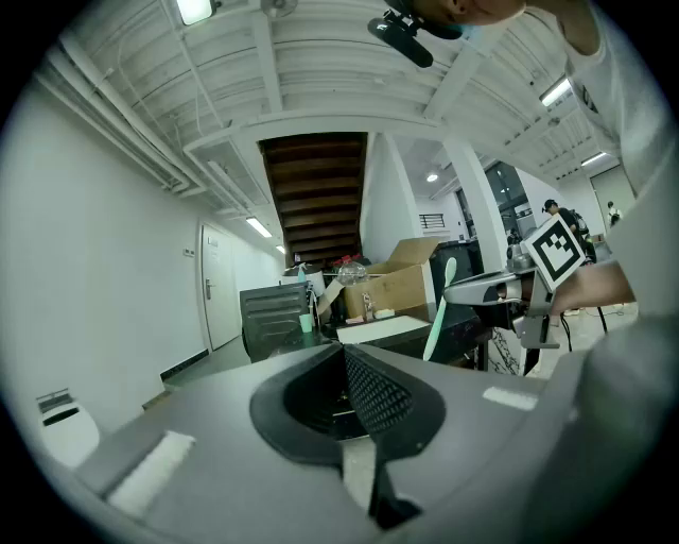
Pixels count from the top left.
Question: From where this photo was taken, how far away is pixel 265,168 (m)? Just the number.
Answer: 1.60

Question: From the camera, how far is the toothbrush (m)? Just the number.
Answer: 0.22

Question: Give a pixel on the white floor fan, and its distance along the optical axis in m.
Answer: can't see any white floor fan

